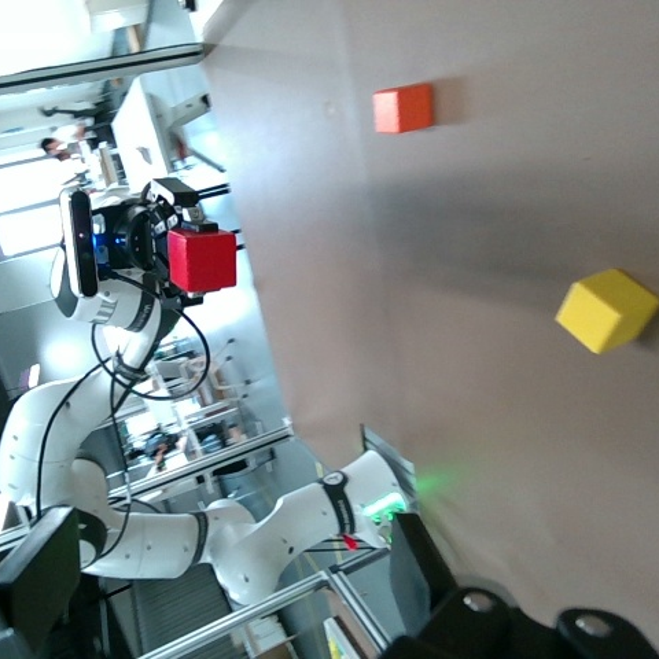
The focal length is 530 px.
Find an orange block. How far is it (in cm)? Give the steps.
Pixel: (404, 109)
Opposite edges: (374, 111), (432, 106)
Size in the image = √((432 - 374)² + (111 - 106)²) = 58 px
Actual size ≈ 7.0 cm
Depth = focal length · actual size / size in the image = 530 · 7.0 / 58 = 64.0 cm
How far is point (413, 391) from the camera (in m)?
0.90
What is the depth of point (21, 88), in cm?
129.0
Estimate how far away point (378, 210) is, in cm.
82.9
